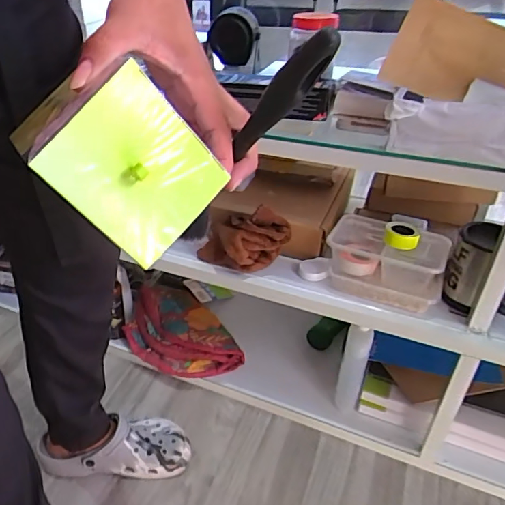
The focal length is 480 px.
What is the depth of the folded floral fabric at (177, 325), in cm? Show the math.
Endpoints: (127, 343), (237, 343)
Physical span: about 24.7 cm
Span in pixels = 237 - 127 = 110 px
Distance = focal length * physical span / span in pixels = 480 * 24.7 / 110 = 107.8 cm
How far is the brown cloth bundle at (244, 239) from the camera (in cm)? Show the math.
Endpoints: (208, 238), (291, 237)
Physical span: about 14.0 cm
Span in pixels = sqrt((291 - 208)^2 + (238 - 237)^2) = 83 px
Distance = focal length * physical span / span in pixels = 480 * 14.0 / 83 = 81.0 cm
